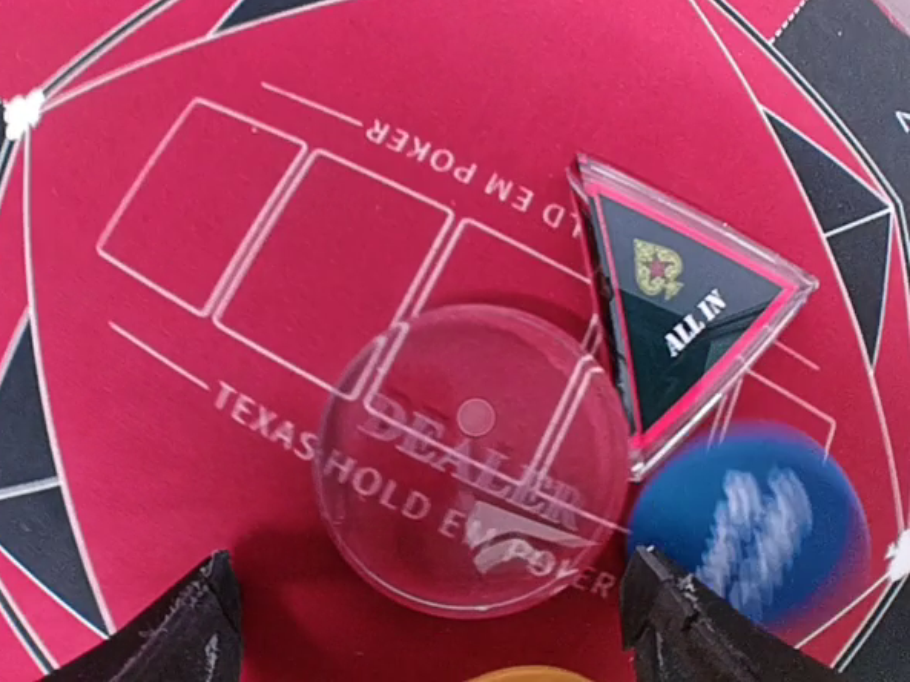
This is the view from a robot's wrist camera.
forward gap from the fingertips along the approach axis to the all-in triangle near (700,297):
0.034 m
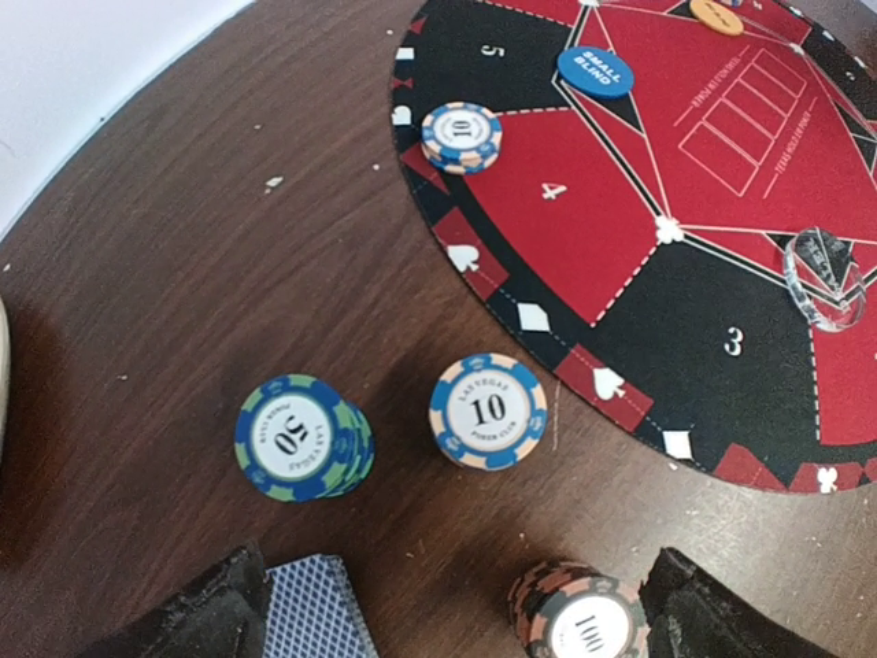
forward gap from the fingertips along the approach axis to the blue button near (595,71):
0.224 m
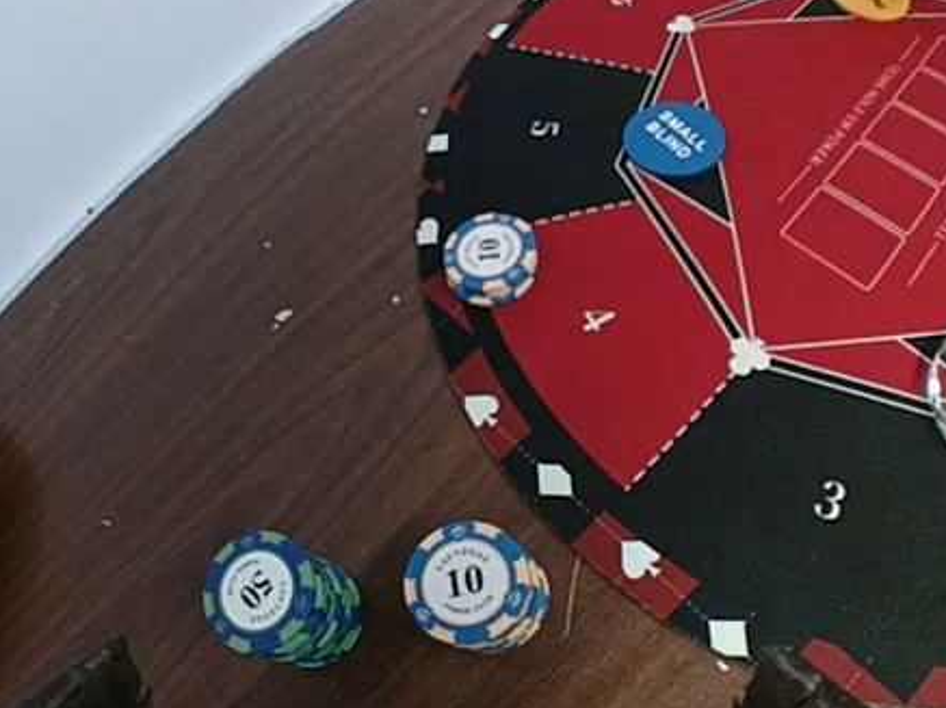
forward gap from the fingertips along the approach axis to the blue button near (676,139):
0.264 m
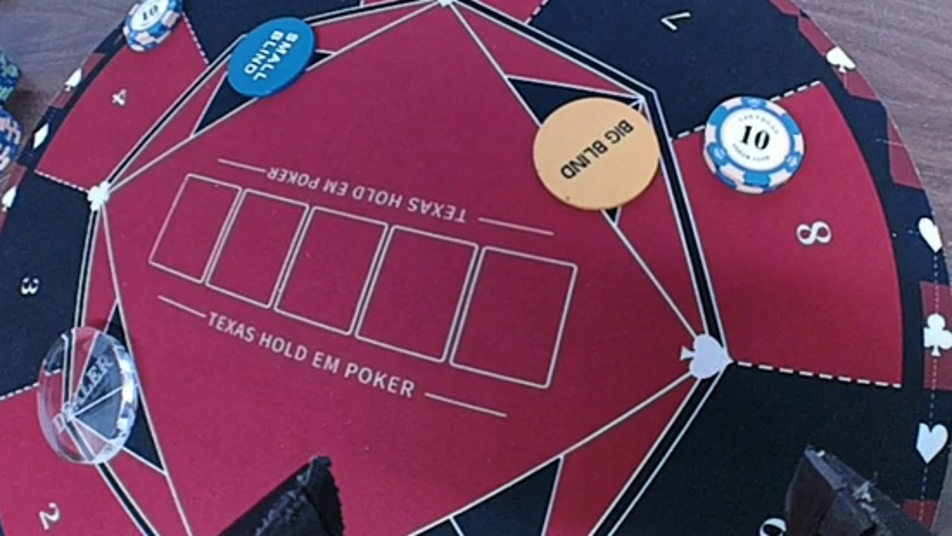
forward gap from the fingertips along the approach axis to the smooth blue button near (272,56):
0.200 m
